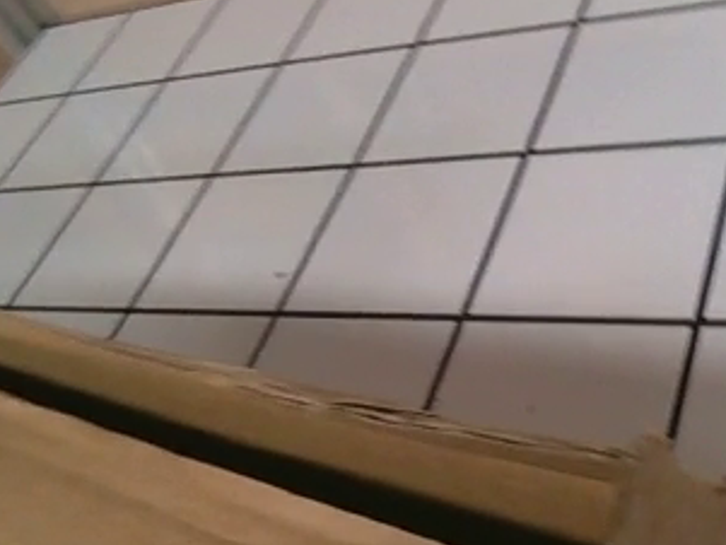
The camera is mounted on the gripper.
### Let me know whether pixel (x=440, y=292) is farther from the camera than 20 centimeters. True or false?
true

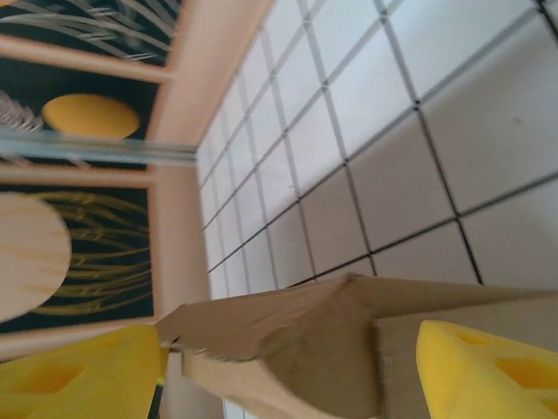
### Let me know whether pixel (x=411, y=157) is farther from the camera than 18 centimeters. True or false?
true

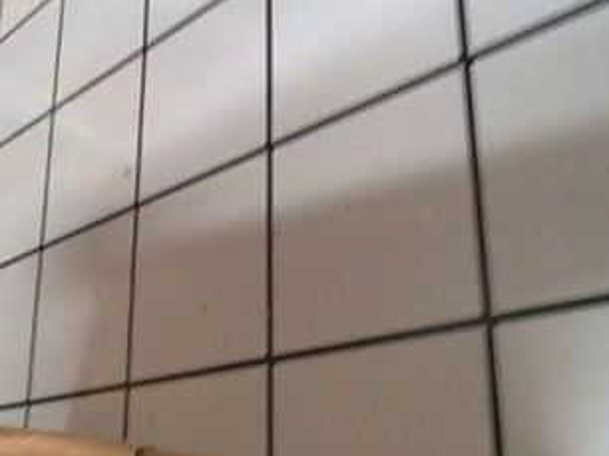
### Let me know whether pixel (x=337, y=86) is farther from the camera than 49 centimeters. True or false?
false

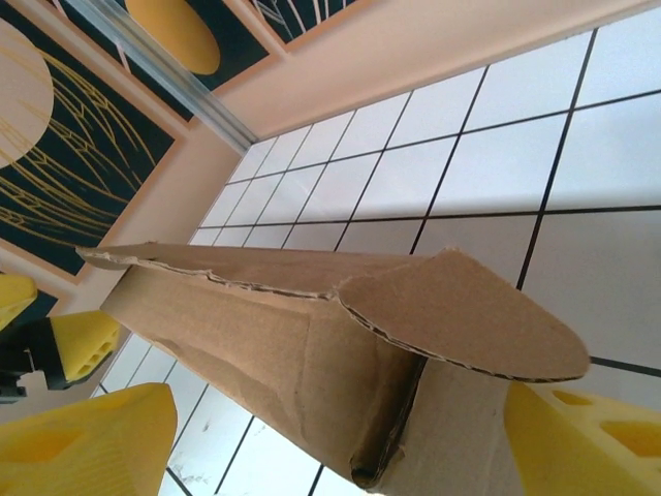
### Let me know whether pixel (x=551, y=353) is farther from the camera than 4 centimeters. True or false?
true

